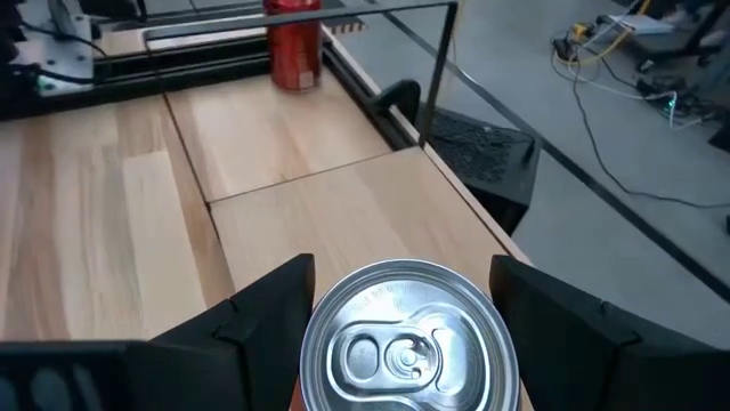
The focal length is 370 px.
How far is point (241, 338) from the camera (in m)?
0.06
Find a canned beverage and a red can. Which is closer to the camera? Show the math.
Canned beverage: at (408, 349), depth ≈ 9.0 cm
Red can: at (294, 39), depth ≈ 42.0 cm
Depths: 9.0 < 42.0
Answer: canned beverage
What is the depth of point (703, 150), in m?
1.92
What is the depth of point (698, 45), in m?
2.35
